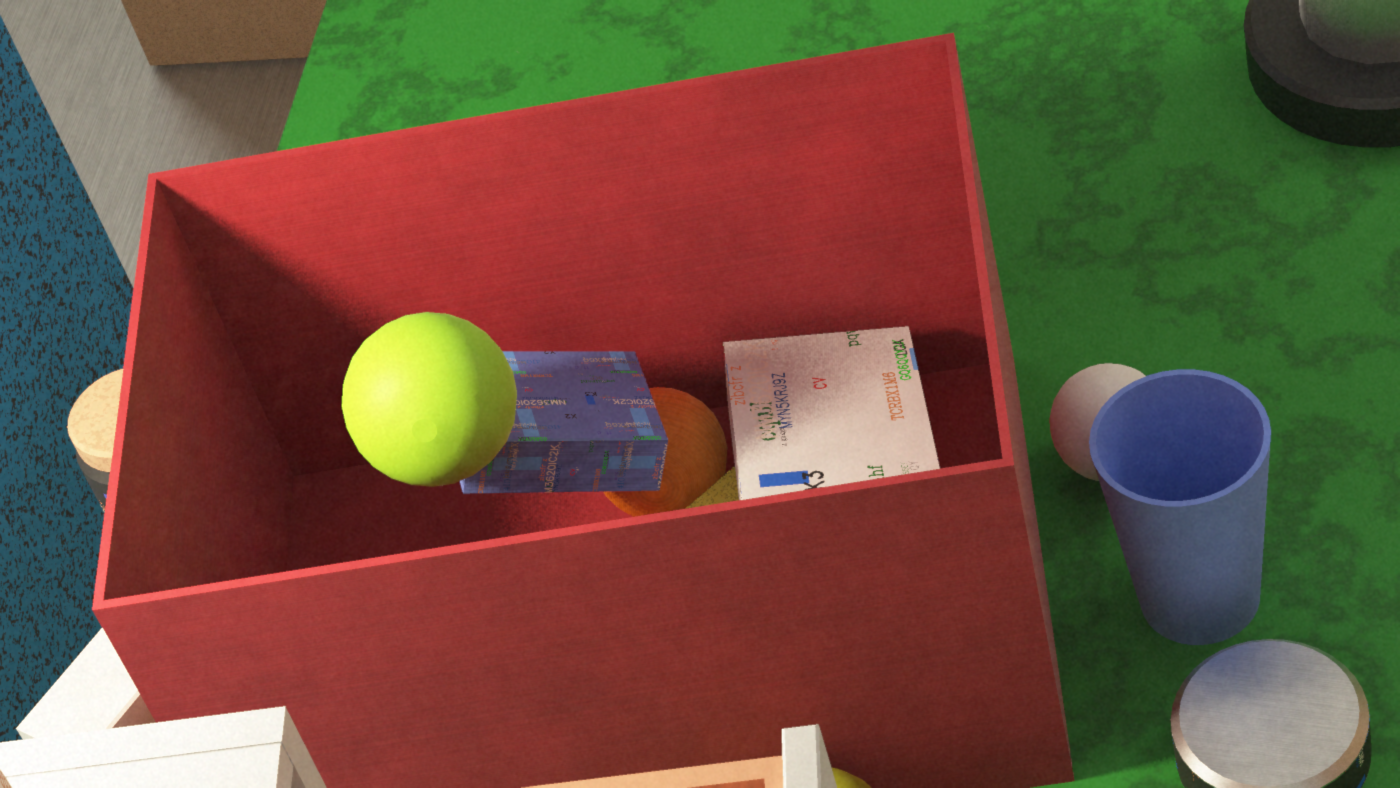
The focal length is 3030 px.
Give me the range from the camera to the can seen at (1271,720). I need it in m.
Approximately 1.31 metres

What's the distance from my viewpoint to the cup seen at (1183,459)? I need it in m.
Approximately 1.38 metres

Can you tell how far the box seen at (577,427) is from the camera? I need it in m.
Approximately 1.39 metres

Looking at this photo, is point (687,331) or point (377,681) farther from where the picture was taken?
Point (687,331)

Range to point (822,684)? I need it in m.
Approximately 1.29 metres

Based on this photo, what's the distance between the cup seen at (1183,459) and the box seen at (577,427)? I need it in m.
Approximately 0.28 metres

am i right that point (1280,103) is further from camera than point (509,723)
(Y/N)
Y

